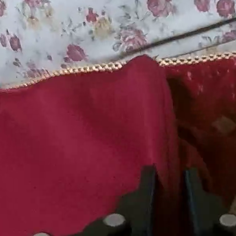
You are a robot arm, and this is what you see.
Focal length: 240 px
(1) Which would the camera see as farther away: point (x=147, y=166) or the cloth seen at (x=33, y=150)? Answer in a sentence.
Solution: Checking point (x=147, y=166) against the cloth seen at (x=33, y=150), the farther from the camera turns out to be the cloth seen at (x=33, y=150).
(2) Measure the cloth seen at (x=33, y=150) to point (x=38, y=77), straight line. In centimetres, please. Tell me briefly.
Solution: Straight-line distance, the cloth seen at (x=33, y=150) to point (x=38, y=77): 18.0cm.
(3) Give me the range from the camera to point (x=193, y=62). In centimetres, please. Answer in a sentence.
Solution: Point (x=193, y=62) lies at roughly 23.7cm from the camera.
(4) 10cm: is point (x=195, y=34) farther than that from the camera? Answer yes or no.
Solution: yes
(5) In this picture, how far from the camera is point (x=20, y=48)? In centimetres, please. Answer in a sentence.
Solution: Point (x=20, y=48) appears at a camera distance of 29.5cm.
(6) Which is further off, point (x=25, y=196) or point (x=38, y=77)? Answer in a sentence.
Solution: Of point (x=25, y=196) and point (x=38, y=77), the one sitting further away is point (x=38, y=77).
